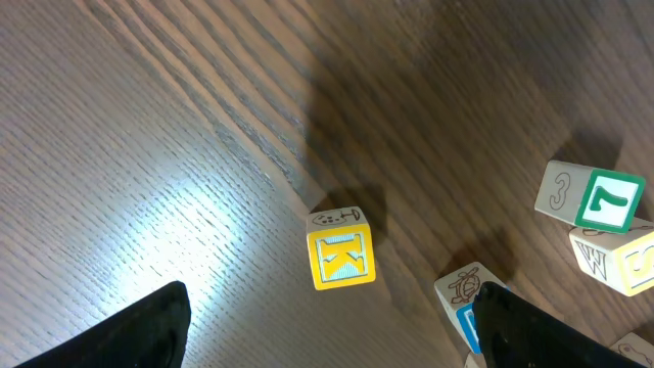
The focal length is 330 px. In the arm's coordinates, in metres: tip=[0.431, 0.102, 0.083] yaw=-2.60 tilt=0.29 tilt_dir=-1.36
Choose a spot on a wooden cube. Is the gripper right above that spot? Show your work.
Wooden cube: at (339, 238)
Spot straight below the gripper: (315, 234)
Error right in the image ≈ 0.011 m
Error up in the image ≈ -0.002 m
Image right, in the arm's axes = (cos(yaw), sin(yaw)) = (cos(-2.60), sin(-2.60)) = (-0.857, -0.516)
Image up, in the arm's axes = (-sin(yaw), cos(yaw)) = (0.516, -0.857)
Move = error right × image right + error up × image up = 0.011 × (-0.857, -0.516) + (-0.002) × (0.516, -0.857) = (-0.010, -0.004) m
Target = tip + move = (0.431, 0.102) + (-0.010, -0.004) = (0.421, 0.098) m
Distance to move = √((-0.010)² + (-0.004)²) = 0.011 m
Lined up (within 0.02 m)? 0.011 < 0.02, so yes
